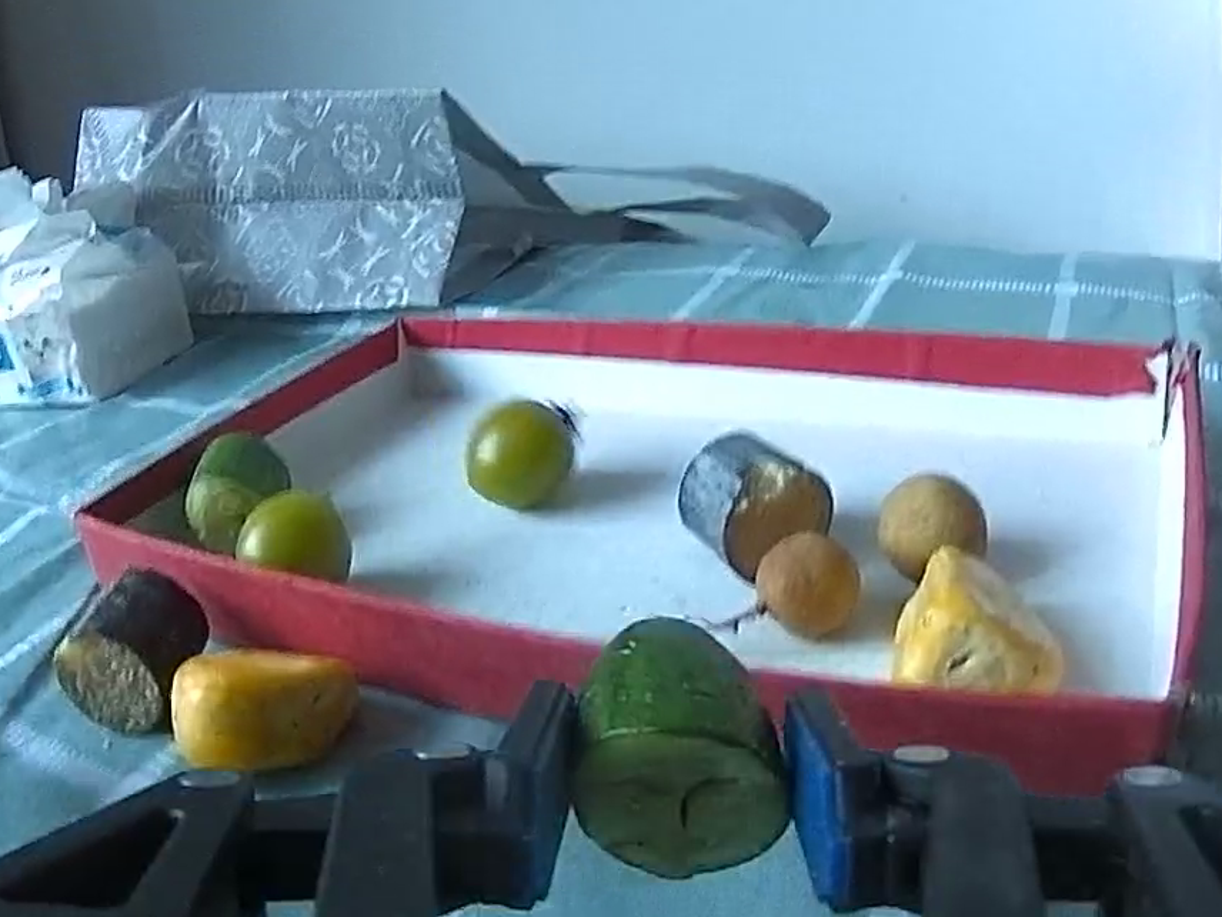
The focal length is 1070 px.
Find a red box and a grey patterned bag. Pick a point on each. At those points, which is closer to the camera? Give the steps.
Red box: at (1075, 443), depth ≈ 34.3 cm
Grey patterned bag: at (283, 197), depth ≈ 57.0 cm
Comparison: 34.3 < 57.0
Closer to the camera: red box
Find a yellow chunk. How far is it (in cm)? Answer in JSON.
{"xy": [251, 713], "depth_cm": 22.9}
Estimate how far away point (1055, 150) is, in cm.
69.0
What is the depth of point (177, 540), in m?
0.330
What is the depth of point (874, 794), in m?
0.097
